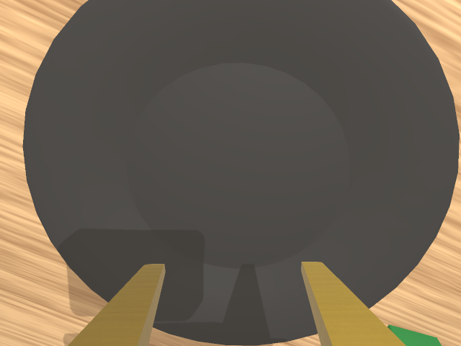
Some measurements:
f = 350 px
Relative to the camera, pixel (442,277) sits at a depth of 0.222 m.
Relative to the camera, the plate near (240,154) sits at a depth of 0.190 m.
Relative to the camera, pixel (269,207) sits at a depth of 0.202 m.
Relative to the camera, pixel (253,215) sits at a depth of 0.205 m.
